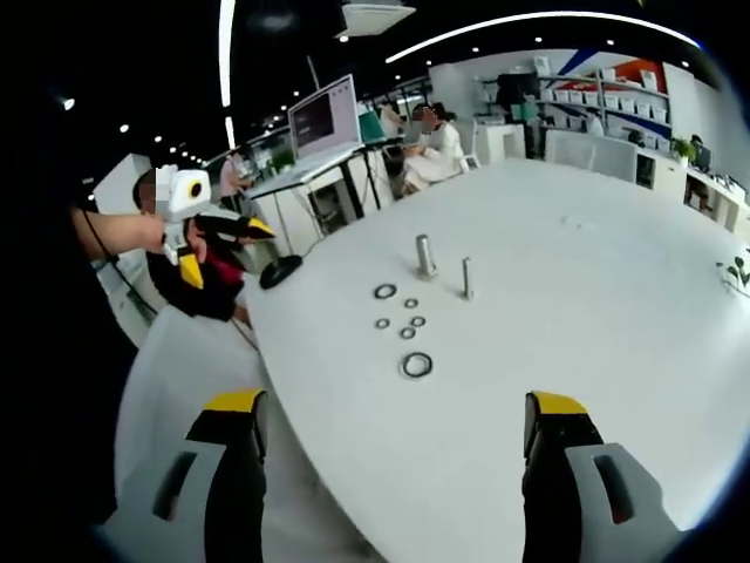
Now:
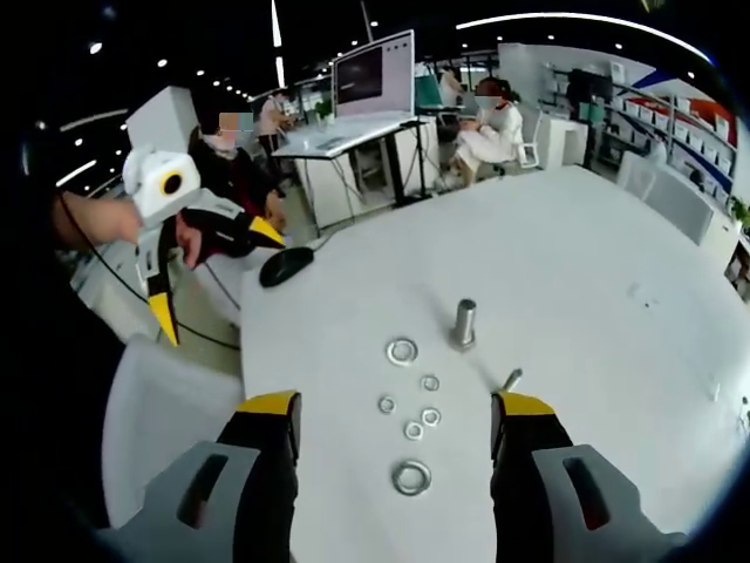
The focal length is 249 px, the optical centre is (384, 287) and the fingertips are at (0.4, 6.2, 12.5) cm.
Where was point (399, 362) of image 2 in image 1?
[385, 298]
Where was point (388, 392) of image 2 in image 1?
[382, 316]
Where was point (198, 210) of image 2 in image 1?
[208, 216]
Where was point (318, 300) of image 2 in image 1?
[313, 284]
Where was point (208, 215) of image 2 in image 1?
[216, 219]
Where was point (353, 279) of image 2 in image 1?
[337, 264]
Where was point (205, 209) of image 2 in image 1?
[213, 215]
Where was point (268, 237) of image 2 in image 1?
[265, 231]
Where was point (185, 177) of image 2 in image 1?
[204, 187]
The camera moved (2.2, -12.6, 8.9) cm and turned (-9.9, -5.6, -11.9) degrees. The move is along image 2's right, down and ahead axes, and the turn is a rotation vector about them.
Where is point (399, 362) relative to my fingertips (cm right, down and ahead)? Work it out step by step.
Same point in image 1: (385, 298)
Lens distortion: small
Without the rotation = (385, 298) rotated by (9.9, 5.6, 11.9) degrees = (412, 258)
Disparity in y = 258 − 362 = -104 px
Pixels from centre = 258 − 287 = -29 px
Depth = (focal length × move down − pixels from centre × move ahead) / disparity = (249 × (-12.6) − (-29) × 8.9) / (-104) = (-3137.4 − (-258.1)) / (-104) = -2879.3 / (-104) = 27.7 cm
Right of the camera ≈ 1.8 cm
Down from the camera ≈ 8.7 cm
From the fingertips = (right, down, depth) − fingertips = (1.8, 8.7, 27.7) − (0.4, 6.2, 12.5) = (1.4, 2.5, 15.2) cm
If I closed now, would that point be between the fingertips? no
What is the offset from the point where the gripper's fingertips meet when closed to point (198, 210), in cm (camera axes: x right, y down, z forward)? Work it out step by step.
Same point in image 1: (208, 216)
Lens distortion: too large to triangulate
Estimated depth ≈ 20.3 cm
Right of the camera ≈ -19.9 cm
Down from the camera ≈ -8.2 cm
From the fingertips = (right, down, depth) − fingertips = (-19.9, -8.2, 20.3) − (0.4, 6.2, 12.5) = (-20.3, -14.4, 7.8) cm
If I closed now, would that point be between the fingertips? no
